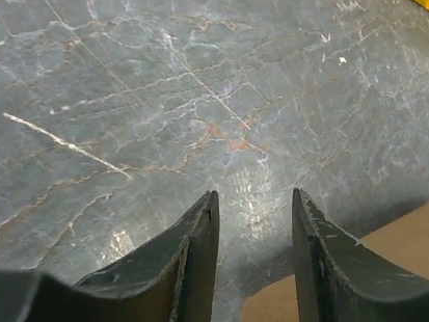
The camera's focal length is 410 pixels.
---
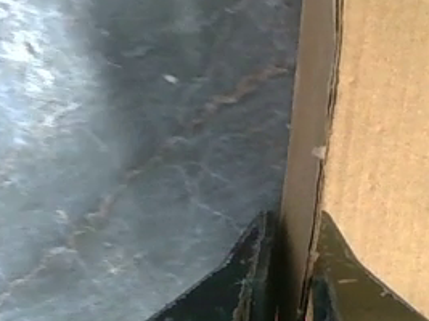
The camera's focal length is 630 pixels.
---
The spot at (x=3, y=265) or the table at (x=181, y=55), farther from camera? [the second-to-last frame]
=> table at (x=181, y=55)
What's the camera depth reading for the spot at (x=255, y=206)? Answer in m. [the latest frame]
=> 0.150
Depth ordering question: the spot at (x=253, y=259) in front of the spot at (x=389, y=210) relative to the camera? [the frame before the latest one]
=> yes
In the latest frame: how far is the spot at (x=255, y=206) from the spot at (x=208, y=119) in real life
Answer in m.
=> 0.025
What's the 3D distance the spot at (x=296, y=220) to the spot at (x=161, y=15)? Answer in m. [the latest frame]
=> 0.051
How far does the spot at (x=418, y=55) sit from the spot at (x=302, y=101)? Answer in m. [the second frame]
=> 0.031
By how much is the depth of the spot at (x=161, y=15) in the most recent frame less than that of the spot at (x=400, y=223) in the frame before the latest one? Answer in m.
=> 0.165
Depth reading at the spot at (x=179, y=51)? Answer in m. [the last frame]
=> 0.136
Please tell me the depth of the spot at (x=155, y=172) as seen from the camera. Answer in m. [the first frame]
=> 0.240
